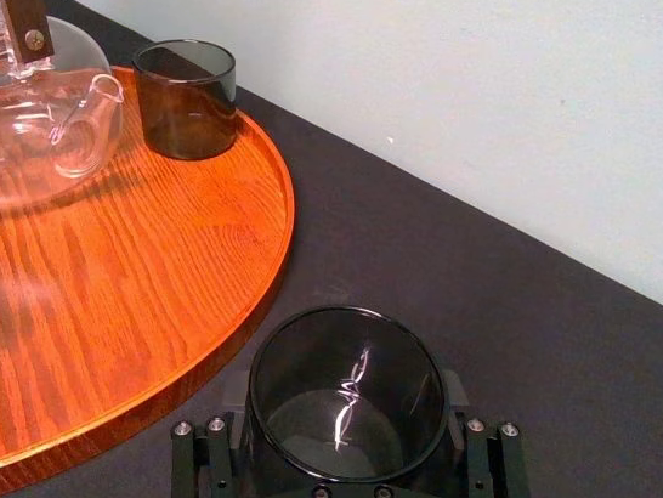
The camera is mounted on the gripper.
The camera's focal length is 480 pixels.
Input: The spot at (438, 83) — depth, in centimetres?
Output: 33 centimetres
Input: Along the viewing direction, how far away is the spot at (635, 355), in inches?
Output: 10 inches
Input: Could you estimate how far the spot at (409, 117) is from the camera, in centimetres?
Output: 36 centimetres
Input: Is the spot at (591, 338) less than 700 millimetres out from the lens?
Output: yes
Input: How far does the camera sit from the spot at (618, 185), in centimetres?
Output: 29 centimetres
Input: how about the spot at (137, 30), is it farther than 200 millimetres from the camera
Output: yes
